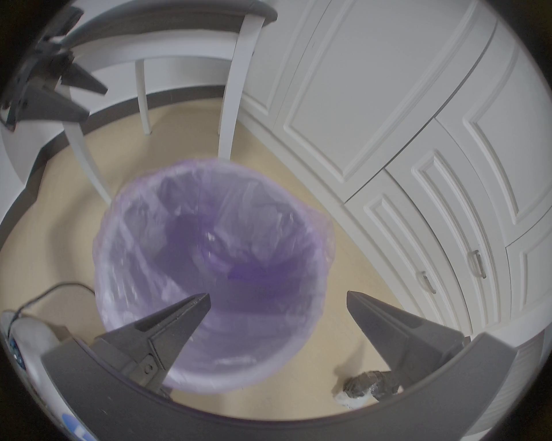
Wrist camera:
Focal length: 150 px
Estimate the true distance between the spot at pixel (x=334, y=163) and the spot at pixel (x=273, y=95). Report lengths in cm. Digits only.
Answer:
34.7
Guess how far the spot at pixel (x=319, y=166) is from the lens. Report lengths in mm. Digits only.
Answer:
485
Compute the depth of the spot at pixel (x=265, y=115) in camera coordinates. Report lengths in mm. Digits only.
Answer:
535
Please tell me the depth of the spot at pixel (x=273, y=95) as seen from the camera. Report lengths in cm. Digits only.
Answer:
45.8
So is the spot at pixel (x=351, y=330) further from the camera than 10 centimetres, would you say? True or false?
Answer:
true
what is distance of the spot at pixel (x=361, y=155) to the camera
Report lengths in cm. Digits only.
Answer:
36.5
